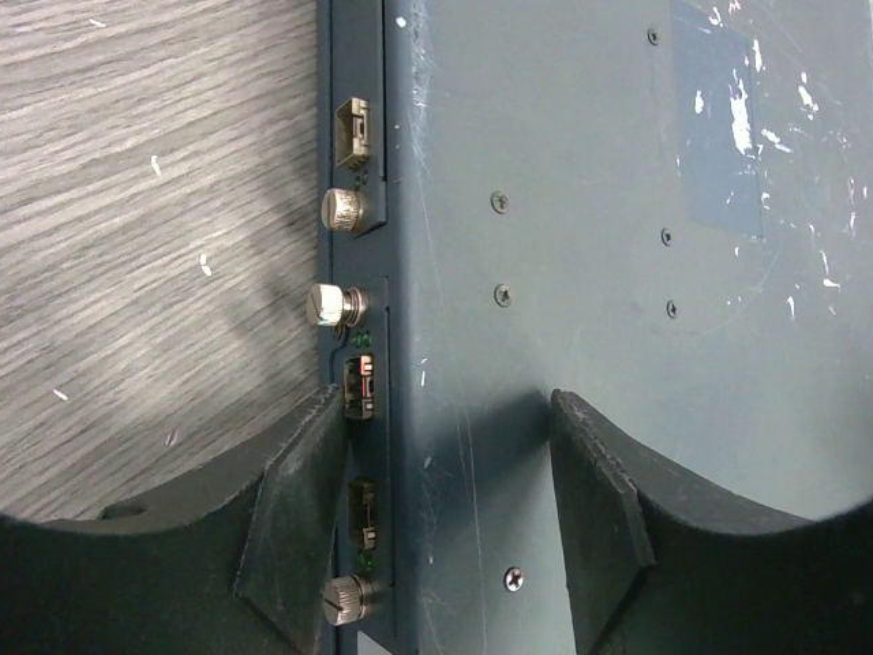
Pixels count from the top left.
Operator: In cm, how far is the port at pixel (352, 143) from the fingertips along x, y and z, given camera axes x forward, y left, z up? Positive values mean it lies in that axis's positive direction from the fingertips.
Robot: -0.9, 2.2, 6.3
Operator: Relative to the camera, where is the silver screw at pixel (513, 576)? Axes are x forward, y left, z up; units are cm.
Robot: 14.2, -1.4, -5.9
